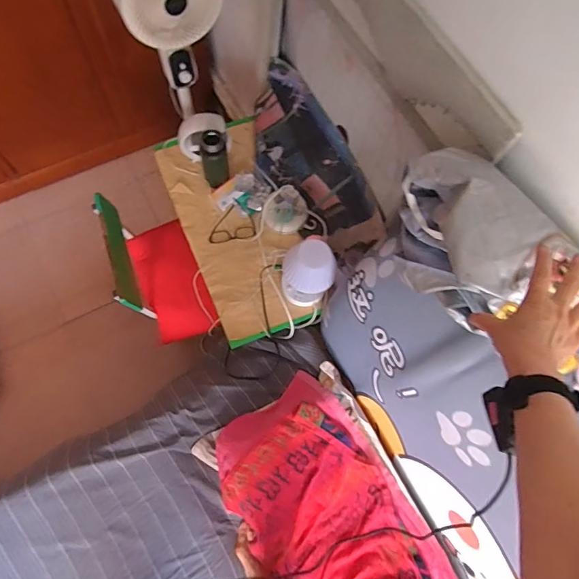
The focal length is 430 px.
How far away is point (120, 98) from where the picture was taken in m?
1.79

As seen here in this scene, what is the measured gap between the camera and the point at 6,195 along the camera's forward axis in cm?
178.4

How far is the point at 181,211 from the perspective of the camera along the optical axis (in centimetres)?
123.5

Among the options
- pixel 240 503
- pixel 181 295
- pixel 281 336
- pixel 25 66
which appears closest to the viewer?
pixel 240 503

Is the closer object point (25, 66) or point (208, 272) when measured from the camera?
point (208, 272)

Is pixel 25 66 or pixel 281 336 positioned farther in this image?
pixel 25 66

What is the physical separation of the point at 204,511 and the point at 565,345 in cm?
97.0

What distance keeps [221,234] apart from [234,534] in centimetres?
81.4

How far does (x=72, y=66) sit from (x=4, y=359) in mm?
1171

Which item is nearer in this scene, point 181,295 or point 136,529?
point 136,529

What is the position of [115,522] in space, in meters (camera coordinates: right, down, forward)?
(-0.427, 0.572, 1.044)

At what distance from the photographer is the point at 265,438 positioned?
1044mm

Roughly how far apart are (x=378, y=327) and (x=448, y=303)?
8.90 inches

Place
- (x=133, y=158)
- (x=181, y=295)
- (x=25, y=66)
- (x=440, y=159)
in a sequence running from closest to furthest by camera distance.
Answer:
(x=440, y=159) → (x=181, y=295) → (x=25, y=66) → (x=133, y=158)

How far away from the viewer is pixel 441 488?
46.58 inches

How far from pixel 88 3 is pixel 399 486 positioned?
1.79 meters

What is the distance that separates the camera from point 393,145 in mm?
940

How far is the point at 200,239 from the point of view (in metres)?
1.22

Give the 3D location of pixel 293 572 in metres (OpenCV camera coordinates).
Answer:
(0.010, 0.650, 0.982)

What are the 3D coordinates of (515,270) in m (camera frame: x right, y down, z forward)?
(0.319, -0.027, 0.606)

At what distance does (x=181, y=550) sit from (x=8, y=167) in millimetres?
1614

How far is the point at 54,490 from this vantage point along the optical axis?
1050 millimetres

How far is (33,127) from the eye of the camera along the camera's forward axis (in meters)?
1.71
